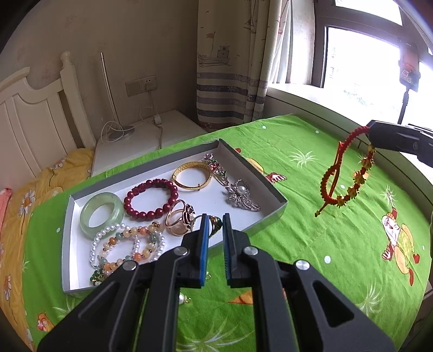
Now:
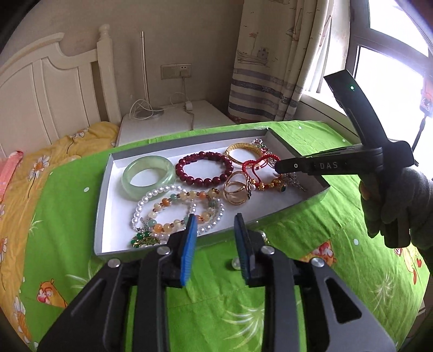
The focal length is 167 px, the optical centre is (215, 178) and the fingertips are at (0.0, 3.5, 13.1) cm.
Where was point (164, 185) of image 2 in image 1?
[110, 224]
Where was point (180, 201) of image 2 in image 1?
[127, 238]
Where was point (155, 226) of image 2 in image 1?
[104, 264]
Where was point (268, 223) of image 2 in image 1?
[214, 253]
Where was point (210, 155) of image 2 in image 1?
[157, 183]
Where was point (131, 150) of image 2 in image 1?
[90, 187]
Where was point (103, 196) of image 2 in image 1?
[66, 238]
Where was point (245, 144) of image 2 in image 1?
[194, 162]
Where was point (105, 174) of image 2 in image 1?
[66, 216]
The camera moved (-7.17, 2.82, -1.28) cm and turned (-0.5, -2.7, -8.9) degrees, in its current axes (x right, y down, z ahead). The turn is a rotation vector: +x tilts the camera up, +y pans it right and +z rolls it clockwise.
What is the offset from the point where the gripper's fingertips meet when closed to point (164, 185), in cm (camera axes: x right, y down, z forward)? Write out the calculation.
Match in image 1: (110, 224)
Lens distortion: too large to triangulate
Estimated depth ≈ 20.0 cm
Right of the camera ≈ -6.4 cm
Down from the camera ≈ 0.9 cm
From the fingertips = (right, down, depth) - fingertips = (-6.4, 0.9, 20.0) - (0.0, 3.5, 13.1) = (-6.4, -2.6, 6.9) cm
Between the fingers? no
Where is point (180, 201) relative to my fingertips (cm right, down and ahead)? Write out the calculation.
Match in image 1: (127, 238)
Lens distortion: too large to triangulate
Estimated depth ≈ 19.6 cm
Right of the camera = (x - centre x) × depth / focal length = (180 - 215) × 19.6 / 167 = -4.1 cm
Down from the camera = (y - centre y) × depth / focal length = (201 - 178) × 19.6 / 167 = 2.7 cm
From the fingertips = (right, down, depth) - fingertips = (-4.1, 2.7, 19.6) - (0.0, 3.5, 13.1) = (-4.1, -0.8, 6.5) cm
Between the fingers? no
